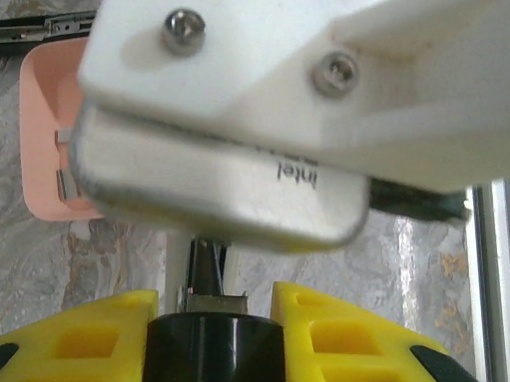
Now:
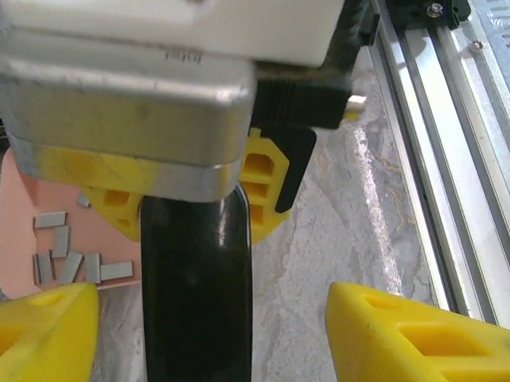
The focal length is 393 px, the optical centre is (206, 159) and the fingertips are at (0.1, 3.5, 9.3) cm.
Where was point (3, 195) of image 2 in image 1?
[23, 106]
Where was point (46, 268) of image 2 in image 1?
[70, 185]
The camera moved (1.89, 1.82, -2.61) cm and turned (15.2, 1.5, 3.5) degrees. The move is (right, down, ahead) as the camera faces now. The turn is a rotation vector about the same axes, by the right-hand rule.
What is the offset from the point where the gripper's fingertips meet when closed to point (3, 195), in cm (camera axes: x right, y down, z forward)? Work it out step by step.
Match in image 1: (23, 106)
Lens distortion: small
Corrected for the turn = (23, 106) rotated by (-15.2, -1.5, -3.5) degrees = (10, 223)
Disparity in y = 223 - 195 = 28 px
Pixels from centre = 223 - 159 = 64 px
Depth = (focal length * move down - pixels from centre * move ahead) / disparity = (393 * 1.82 - 64 * (-2.61)) / 28 = (715.26 - (-167.04)) / 28 = 882.3 / 28 = 31.5 cm
Right of the camera ~ -16.4 cm
Down from the camera ~ 3.0 cm
Offset = (right, down, depth) - fingertips = (-16.4, 3.0, 31.5) - (0.1, 3.5, 9.3) = (-16.5, -0.5, 22.2) cm
Would the fingertips close on that exact spot? no
